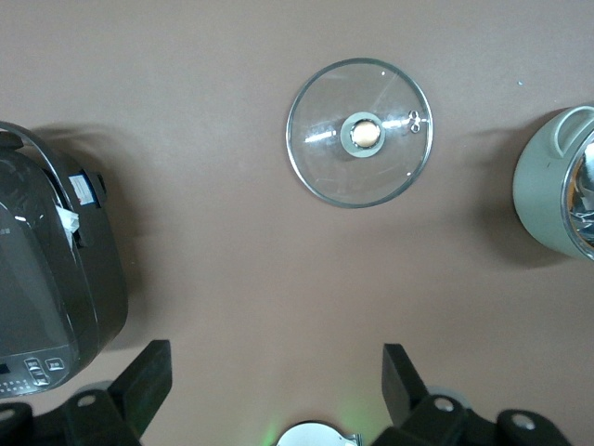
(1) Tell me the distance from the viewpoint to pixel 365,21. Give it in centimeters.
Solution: 56
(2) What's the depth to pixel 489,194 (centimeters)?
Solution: 62
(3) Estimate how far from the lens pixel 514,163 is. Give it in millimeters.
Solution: 604
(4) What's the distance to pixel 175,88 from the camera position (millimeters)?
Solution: 582
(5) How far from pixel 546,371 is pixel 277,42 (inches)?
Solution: 30
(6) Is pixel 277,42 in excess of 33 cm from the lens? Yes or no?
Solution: Yes
